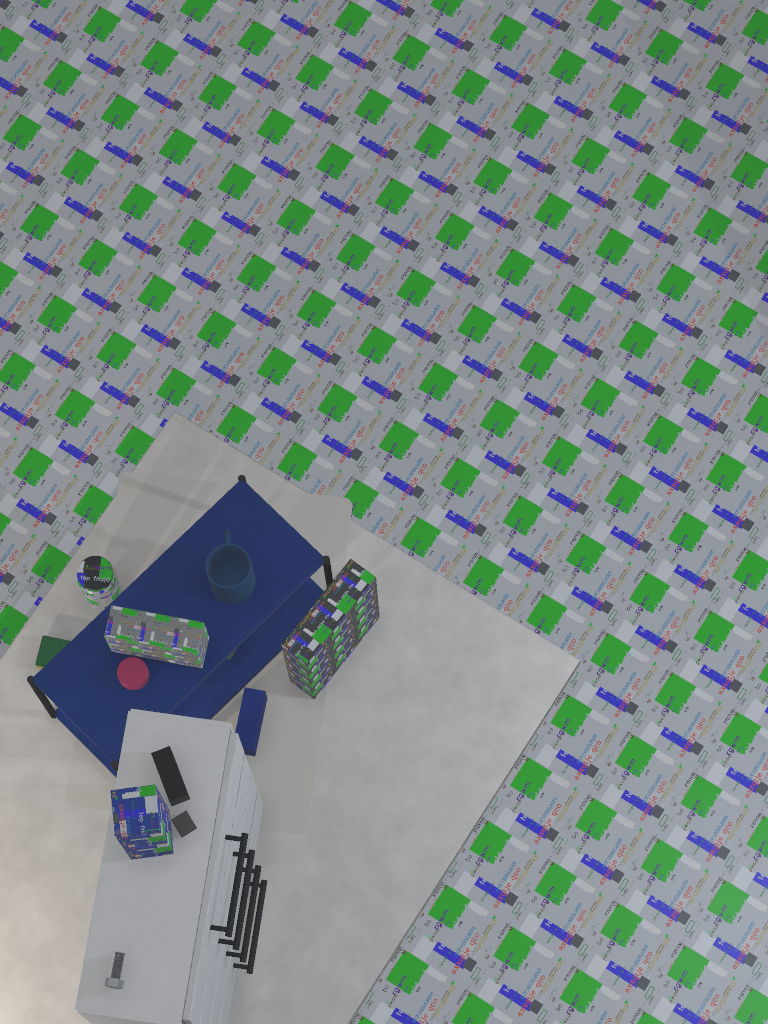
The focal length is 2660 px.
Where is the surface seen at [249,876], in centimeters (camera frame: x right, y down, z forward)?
(-21.9, 59.4, 432.4)

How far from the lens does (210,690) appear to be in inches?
189.48

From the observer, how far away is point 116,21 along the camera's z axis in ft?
20.033

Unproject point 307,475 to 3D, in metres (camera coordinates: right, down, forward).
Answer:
(-0.167, -0.079, 5.780)

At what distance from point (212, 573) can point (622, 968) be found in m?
1.441

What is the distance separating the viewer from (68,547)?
5.744m

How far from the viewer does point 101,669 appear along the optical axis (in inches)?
179.25

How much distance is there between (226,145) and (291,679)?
5.471 feet

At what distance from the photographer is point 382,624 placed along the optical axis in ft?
15.939

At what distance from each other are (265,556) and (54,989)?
2.804 feet

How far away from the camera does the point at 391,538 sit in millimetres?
5735

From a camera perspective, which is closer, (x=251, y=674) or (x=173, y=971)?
(x=173, y=971)

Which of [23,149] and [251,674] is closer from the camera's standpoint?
[251,674]

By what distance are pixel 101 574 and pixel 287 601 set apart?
348 millimetres

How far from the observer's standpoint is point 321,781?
477.7cm

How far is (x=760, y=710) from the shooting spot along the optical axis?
560.9cm

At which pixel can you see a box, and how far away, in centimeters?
[142, 822], 389.6 centimeters

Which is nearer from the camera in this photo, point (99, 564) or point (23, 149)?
point (99, 564)
